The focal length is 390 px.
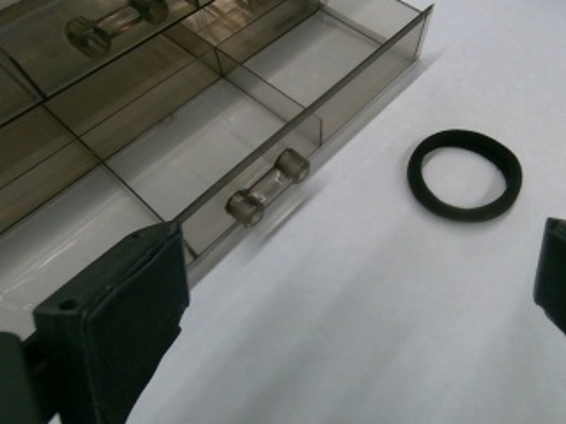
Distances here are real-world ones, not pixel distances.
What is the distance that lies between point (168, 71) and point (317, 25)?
0.091 meters

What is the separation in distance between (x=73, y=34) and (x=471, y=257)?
0.164 m

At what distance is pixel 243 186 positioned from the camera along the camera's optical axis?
5.54 inches

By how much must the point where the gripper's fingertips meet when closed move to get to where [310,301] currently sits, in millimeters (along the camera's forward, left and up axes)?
(27, 10, -25)

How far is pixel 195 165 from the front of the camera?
0.572 feet

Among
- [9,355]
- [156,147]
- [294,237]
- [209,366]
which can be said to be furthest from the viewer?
[156,147]

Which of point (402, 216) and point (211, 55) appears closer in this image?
point (402, 216)

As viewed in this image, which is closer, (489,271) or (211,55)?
(489,271)

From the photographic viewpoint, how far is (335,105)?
0.156 m

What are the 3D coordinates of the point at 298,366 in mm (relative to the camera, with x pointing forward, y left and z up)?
(129, -5, -52)

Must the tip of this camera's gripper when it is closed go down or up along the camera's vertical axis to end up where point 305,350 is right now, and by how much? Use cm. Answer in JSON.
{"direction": "down", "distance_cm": 4.0}

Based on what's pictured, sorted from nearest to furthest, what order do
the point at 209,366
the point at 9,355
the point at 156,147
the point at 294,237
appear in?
the point at 9,355, the point at 209,366, the point at 294,237, the point at 156,147

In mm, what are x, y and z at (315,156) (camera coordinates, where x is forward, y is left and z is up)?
(171, -15, 25)

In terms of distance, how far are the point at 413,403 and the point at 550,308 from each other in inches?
2.35

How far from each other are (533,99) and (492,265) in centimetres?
9.4

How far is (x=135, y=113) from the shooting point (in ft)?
0.575

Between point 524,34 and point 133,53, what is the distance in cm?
19.9

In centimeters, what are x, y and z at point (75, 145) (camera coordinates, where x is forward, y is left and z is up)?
(16.5, 8.5, 2.7)

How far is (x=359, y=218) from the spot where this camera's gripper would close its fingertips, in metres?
0.043

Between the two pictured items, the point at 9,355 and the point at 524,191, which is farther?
the point at 524,191

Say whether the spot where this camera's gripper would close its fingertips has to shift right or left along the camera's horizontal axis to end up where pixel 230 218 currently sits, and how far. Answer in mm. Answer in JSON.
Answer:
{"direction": "left", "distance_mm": 40}

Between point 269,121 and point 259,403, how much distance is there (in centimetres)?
12.0

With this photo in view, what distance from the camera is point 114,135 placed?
0.574 ft

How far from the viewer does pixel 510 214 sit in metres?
0.147

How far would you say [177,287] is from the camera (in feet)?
0.271

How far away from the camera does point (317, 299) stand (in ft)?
0.457

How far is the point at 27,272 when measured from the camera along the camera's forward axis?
0.157m
